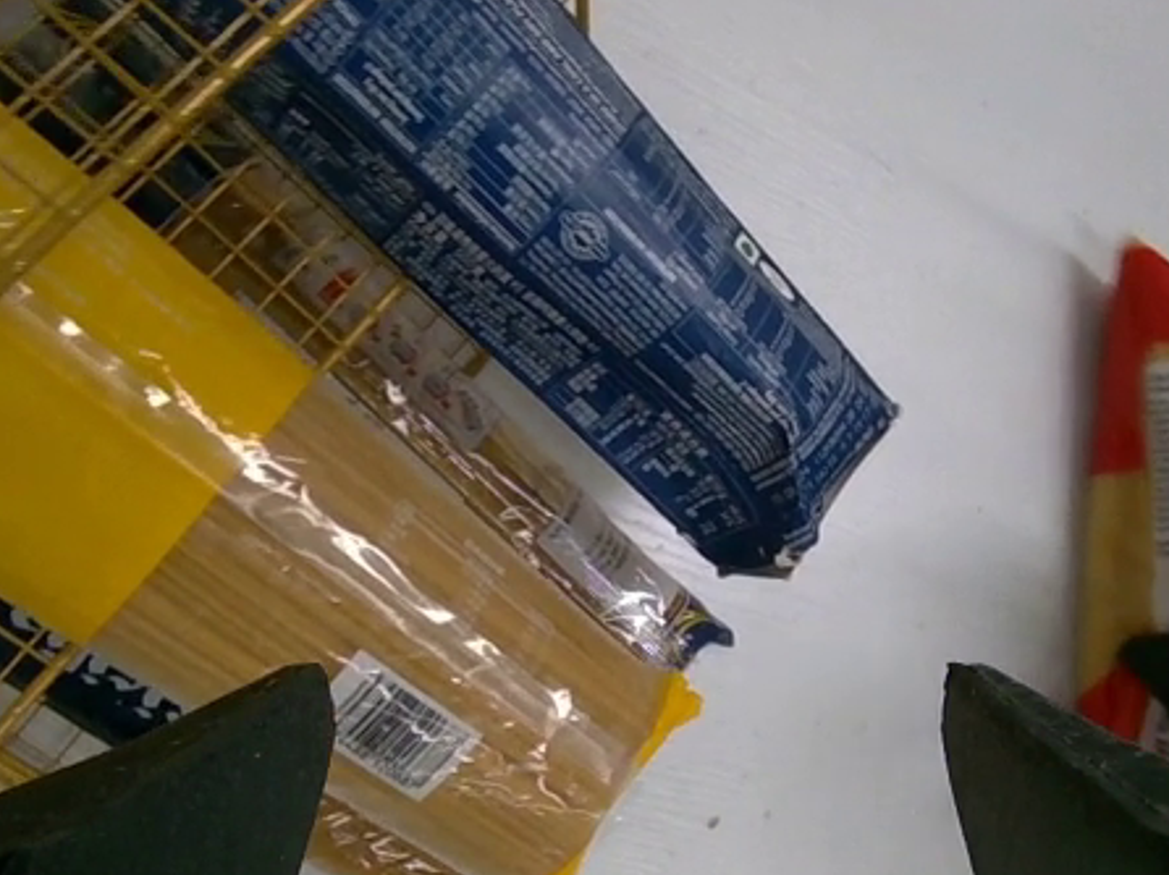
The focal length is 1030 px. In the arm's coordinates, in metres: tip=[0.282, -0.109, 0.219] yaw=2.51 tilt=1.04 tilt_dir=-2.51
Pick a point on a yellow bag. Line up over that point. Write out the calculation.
Yellow bag: at (169, 491)
Spot straight below the gripper: (432, 673)
Offset right in the image ~ -0.060 m
Offset up in the image ~ 0.039 m
Image right, in the arm's axes = (cos(yaw), sin(yaw)) = (cos(2.51), sin(2.51)) = (-0.807, 0.590)
Image up, in the arm's axes = (-sin(yaw), cos(yaw)) = (-0.590, -0.807)
Move = offset right * image right + offset up * image up = -0.060 * (-0.807, 0.590) + 0.039 * (-0.590, -0.807) = (0.025, -0.067) m
New position = tip + move = (0.282, -0.109) + (0.025, -0.067) = (0.307, -0.176) m
Distance to move = sqrt(0.025**2 + (-0.067)**2) = 0.072 m
Lined up already (within 0.02 m)? 0.072 >= 0.02, so no
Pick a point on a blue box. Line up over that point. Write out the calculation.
Blue box: at (536, 192)
Spot straight below the gripper: (432, 673)
Offset right in the image ~ 0.017 m
Offset up in the image ~ 0.114 m
Image right, in the arm's axes = (cos(yaw), sin(yaw)) = (cos(2.51), sin(2.51)) = (-0.807, 0.590)
Image up, in the arm's axes = (-sin(yaw), cos(yaw)) = (-0.590, -0.807)
Move = offset right * image right + offset up * image up = 0.017 * (-0.807, 0.590) + 0.114 * (-0.590, -0.807) = (-0.081, -0.082) m
New position = tip + move = (0.282, -0.109) + (-0.081, -0.082) = (0.201, -0.191) m
Distance to move = sqrt((-0.081)**2 + (-0.082)**2) = 0.115 m
Lined up already (within 0.02 m)? 0.115 >= 0.02, so no
